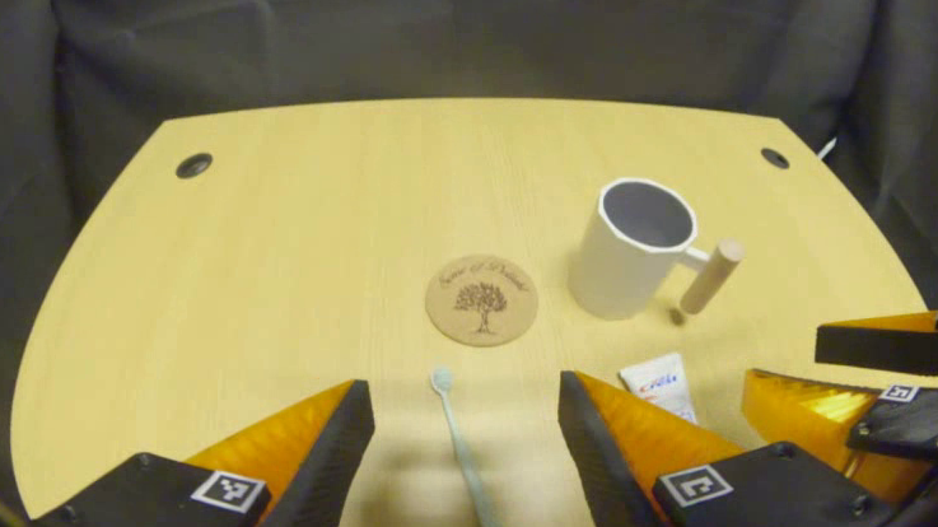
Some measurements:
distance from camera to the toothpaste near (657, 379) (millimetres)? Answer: Approx. 274 mm.
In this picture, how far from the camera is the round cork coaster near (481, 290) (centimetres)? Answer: Approx. 33.8 cm.
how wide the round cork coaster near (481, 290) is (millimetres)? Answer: Approx. 93 mm.
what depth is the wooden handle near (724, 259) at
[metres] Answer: Approx. 0.252 m.
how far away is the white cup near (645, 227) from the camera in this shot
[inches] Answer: Approx. 12.9 in.
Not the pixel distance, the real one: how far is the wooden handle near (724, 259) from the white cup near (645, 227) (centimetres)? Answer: Approx. 8.6 cm.
